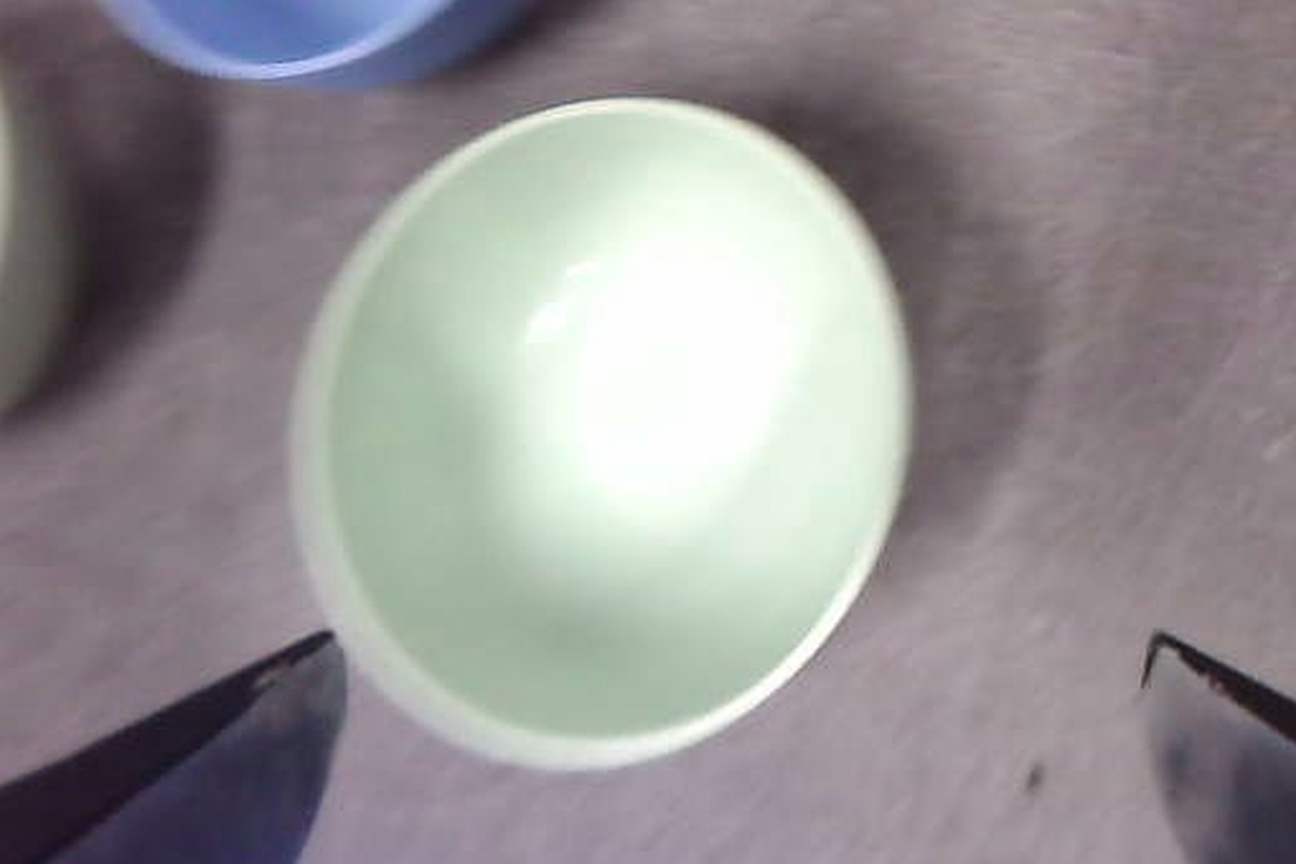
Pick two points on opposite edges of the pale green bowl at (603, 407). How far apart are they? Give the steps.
Real size ~ 13.8 cm
Edges: (600, 102), (600, 766)
Apparent size = 766 - 102 = 664 px
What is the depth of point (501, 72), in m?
0.32
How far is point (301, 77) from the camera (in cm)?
26.8
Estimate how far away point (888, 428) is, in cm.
22.2
